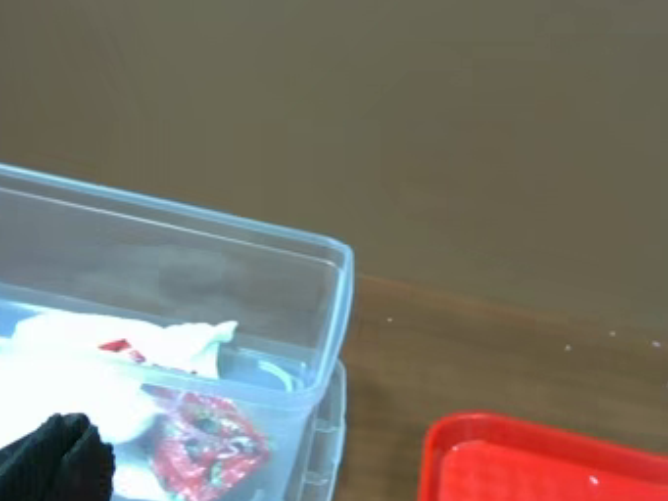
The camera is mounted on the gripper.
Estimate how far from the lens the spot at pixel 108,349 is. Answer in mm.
407 millimetres
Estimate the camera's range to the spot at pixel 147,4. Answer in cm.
57.9 centimetres
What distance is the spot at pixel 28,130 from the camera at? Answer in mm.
643 millimetres
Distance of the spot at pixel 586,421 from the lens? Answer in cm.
47.4 centimetres
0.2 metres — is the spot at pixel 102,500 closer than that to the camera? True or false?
true
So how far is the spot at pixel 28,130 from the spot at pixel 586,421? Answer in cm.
57.0 centimetres
